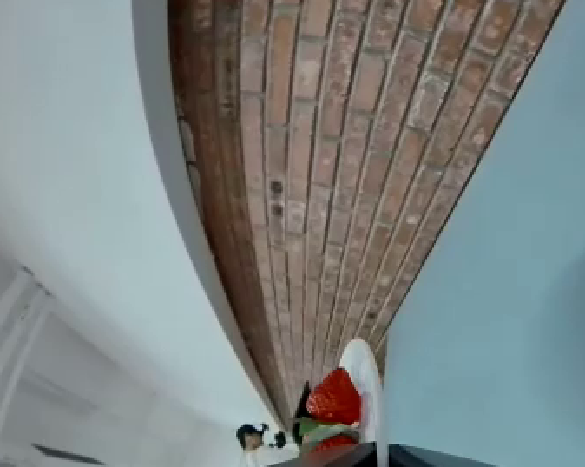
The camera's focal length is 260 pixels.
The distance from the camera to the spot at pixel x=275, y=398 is 221 cm.
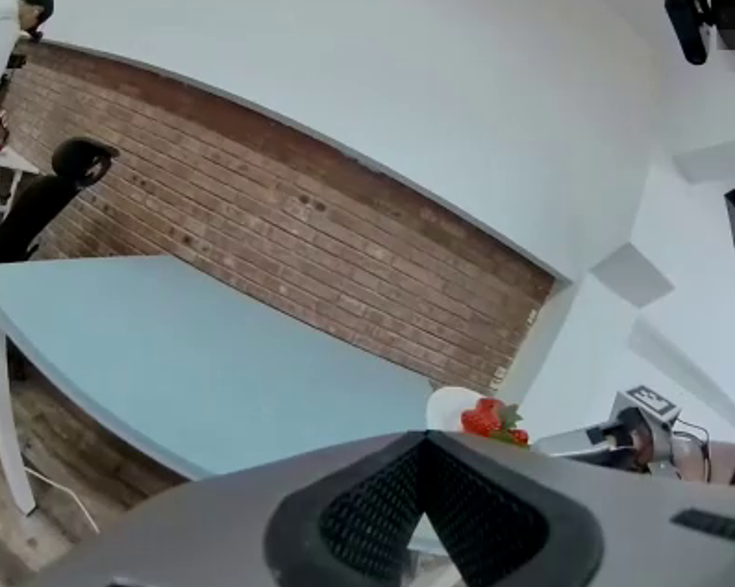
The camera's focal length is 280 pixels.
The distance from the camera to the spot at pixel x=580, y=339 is 93 cm.
